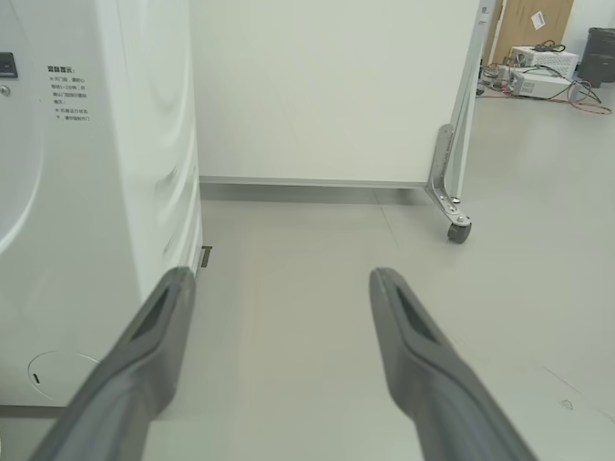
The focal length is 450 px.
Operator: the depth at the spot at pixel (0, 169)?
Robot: 40.2 cm
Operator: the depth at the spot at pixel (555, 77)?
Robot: 250.0 cm
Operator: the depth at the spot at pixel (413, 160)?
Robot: 112.8 cm
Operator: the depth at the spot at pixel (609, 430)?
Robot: 62.7 cm
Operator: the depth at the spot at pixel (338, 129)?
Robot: 106.6 cm
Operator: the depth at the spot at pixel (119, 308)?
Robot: 46.7 cm
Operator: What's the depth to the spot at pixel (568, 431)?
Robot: 62.0 cm
